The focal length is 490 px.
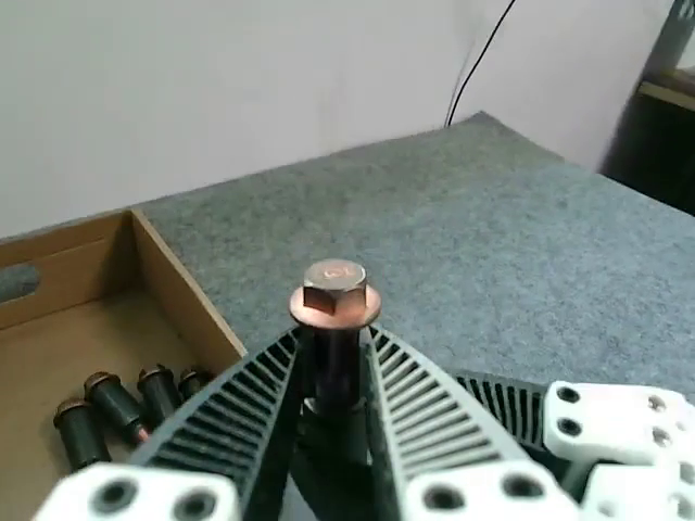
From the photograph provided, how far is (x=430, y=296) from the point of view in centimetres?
39.3

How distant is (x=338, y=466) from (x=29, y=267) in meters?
0.29

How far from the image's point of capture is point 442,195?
52.7 centimetres

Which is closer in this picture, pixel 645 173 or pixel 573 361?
pixel 573 361

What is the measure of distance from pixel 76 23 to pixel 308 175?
256 mm

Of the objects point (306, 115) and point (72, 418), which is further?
point (306, 115)

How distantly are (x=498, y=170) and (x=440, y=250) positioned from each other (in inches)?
7.77

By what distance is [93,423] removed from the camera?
0.26 m

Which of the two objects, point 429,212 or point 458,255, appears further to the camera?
point 429,212

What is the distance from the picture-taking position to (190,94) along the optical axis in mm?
424

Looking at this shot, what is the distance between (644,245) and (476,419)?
48.4cm

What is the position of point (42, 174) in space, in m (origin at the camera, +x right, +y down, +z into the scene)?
(-0.238, -0.067, 0.385)

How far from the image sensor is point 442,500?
0.07m

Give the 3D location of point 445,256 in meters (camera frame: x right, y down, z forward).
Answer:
(0.089, -0.003, 0.440)

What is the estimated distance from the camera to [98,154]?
1.325 ft

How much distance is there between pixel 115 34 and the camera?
1.187 feet

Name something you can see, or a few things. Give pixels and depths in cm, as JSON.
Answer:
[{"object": "dark sleeve", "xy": [335, 364], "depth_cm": 11.8}]

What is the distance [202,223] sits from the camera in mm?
447
